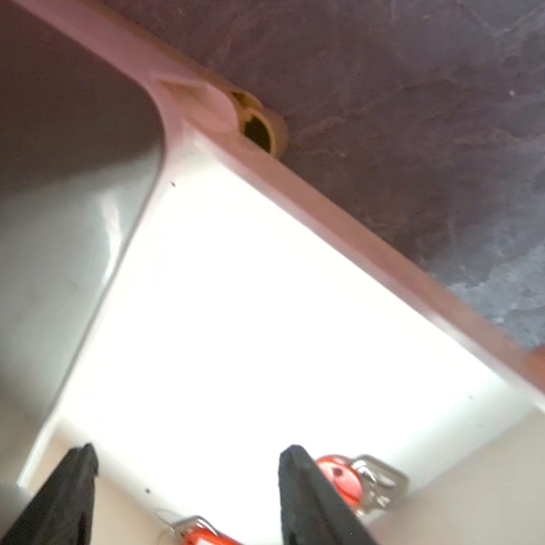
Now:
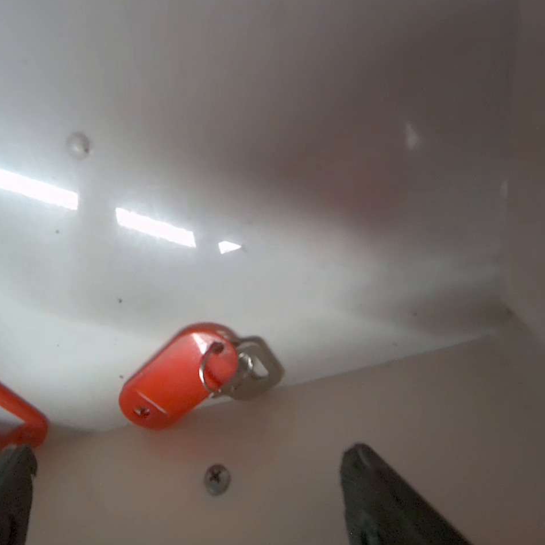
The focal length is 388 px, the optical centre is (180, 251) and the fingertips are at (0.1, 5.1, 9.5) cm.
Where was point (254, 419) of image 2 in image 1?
[398, 525]
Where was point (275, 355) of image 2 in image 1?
[390, 464]
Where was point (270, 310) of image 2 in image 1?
[364, 431]
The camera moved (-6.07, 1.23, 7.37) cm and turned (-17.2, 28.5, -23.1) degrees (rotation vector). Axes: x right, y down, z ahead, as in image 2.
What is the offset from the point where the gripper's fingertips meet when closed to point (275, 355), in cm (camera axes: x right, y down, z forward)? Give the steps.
In image 1: (390, 464)
Lens distortion: small
Corrected for the turn = (390, 464) rotated by (17.2, -28.5, 23.1) degrees = (114, 338)
Parallax in x = 114 - 275 = -161 px
Pixels from centre = 114 - 180 = -66 px
Depth = (focal length × move right - pixels from centre × move ahead) / parallax = (388 × (-6.07) - (-66) × 7.37) / (-161) = (-2355.16 - (-486.42)) / (-161) = -1868.74 / (-161) = 11.6 cm
Right of the camera ≈ 2.9 cm
Down from the camera ≈ 2.9 cm
Offset = (right, down, depth) - fingertips = (2.9, 2.9, 11.6) - (0.1, 5.1, 9.5) = (2.8, -2.2, 2.1) cm
Would the fingertips close on that exact spot? no
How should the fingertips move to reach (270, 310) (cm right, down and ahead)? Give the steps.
In image 1: (364, 431)
Lens distortion: small
Corrected for the turn = (364, 431) rotated by (17.2, -28.5, 23.1) degrees = (106, 310)
Parallax in x = 106 - 270 = -164 px
Pixels from centre = 106 - 180 = -74 px
Depth = (focal length × move right - pixels from centre × move ahead) / parallax = (388 × (-6.07) - (-74) × 7.37) / (-164) = (-2355.16 - (-545.38)) / (-164) = -1809.78 / (-164) = 11.0 cm
Right of the camera = (x - centre x) × depth / focal length = (270 - 180) × 11.0 / 388 = 2.6 cm
Down from the camera = (y - centre y) × depth / focal length = (310 - 251) × 11.0 / 388 = 1.7 cm
Offset = (right, down, depth) - fingertips = (2.6, 1.7, 11.0) - (0.1, 5.1, 9.5) = (2.5, -3.4, 1.5) cm
Would the fingertips close on that exact spot? no
